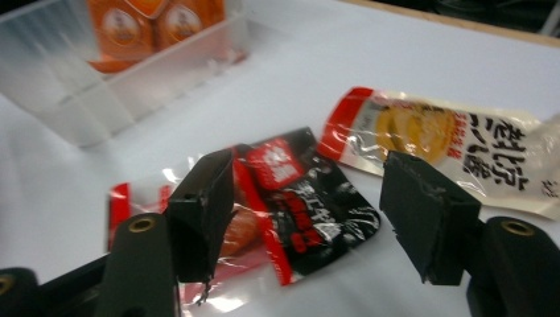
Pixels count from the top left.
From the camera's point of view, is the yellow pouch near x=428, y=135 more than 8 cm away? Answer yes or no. Yes.
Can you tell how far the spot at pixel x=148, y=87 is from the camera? Its depth is about 27.3 cm.
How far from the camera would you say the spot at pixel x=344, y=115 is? 21.7 cm from the camera.
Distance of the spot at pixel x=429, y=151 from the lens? Estimated at 18.4 cm.
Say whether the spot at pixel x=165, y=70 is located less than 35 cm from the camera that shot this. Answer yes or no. Yes.
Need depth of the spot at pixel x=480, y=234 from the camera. Somewhere near 6.7 cm.
